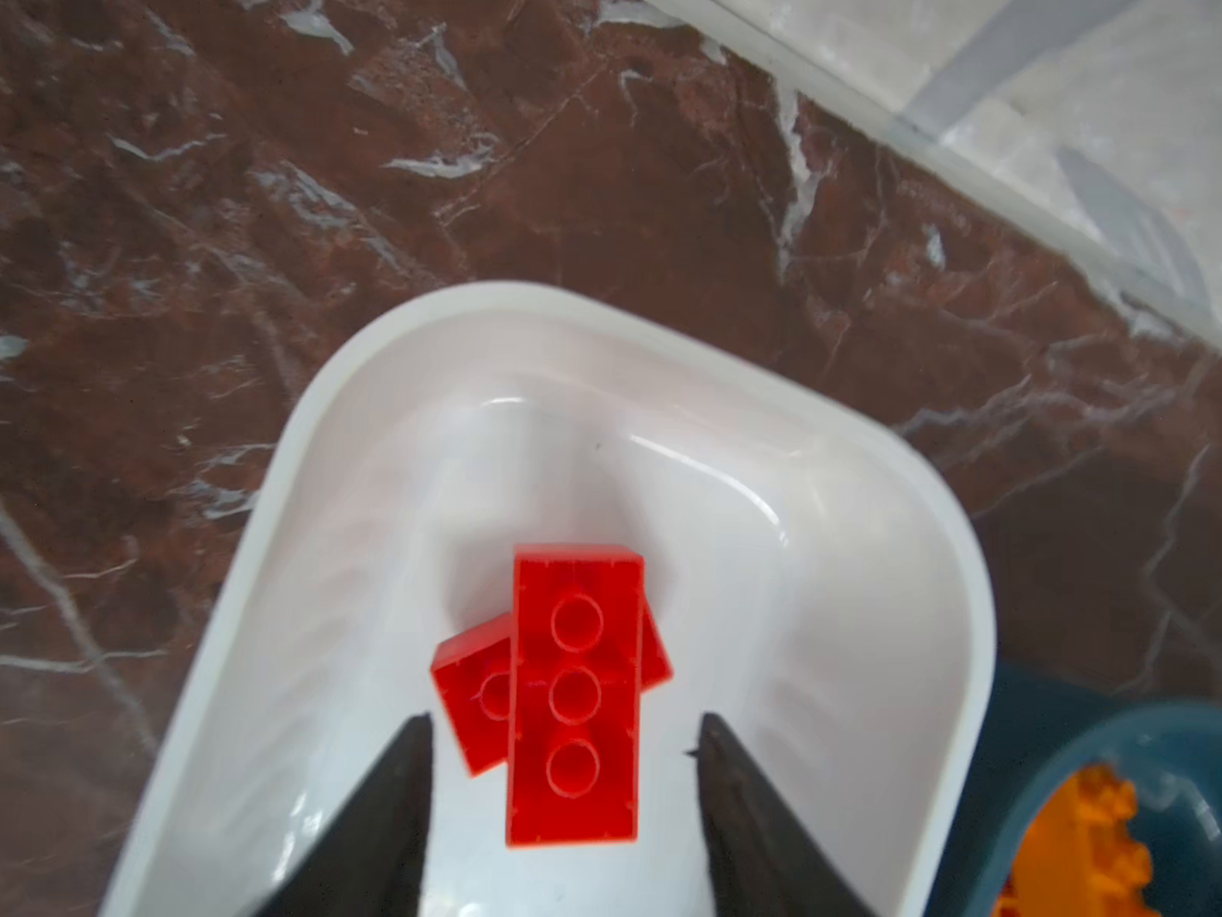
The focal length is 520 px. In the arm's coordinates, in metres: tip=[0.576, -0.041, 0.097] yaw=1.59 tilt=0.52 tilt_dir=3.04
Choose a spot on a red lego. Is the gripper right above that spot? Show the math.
Red lego: pixel (578, 590)
Where the gripper would land: (553, 708)
Gap right in the image ~ 0.005 m
Gap up in the image ~ 0.024 m
Image right, in the arm's axes = (cos(yaw), sin(yaw)) = (cos(1.59), sin(1.59)) = (-0.019, 1.000)
Image up, in the arm's axes = (-sin(yaw), cos(yaw)) = (-1.000, -0.019)
Move = gap right * image right + gap up * image up = 0.005 * (-0.019, 1.000) + 0.024 * (-1.000, -0.019) = (-0.024, 0.005) m
Goal = tip + move = (0.576, -0.041) + (-0.024, 0.005) = (0.552, -0.036) m
Distance to move = sqrt((-0.024)**2 + 0.005**2) = 0.025 m
Lined up (within 0.02 m)? 0.025 >= 0.02, so no
